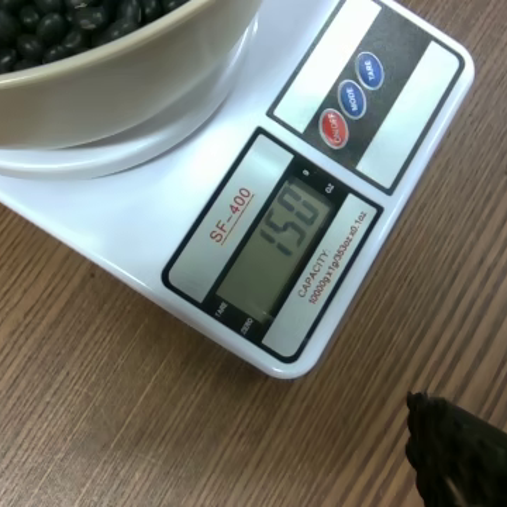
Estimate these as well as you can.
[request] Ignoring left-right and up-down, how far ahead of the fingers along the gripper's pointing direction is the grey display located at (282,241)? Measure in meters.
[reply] 0.078 meters
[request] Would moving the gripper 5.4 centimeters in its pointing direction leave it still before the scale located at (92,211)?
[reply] Yes
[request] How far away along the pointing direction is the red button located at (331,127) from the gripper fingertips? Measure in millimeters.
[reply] 105 millimeters
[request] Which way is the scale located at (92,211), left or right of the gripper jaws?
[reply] Left
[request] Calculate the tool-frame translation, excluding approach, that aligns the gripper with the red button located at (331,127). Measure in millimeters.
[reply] 48 millimeters to the right, then 40 millimeters up
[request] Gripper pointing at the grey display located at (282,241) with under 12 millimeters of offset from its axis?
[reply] No
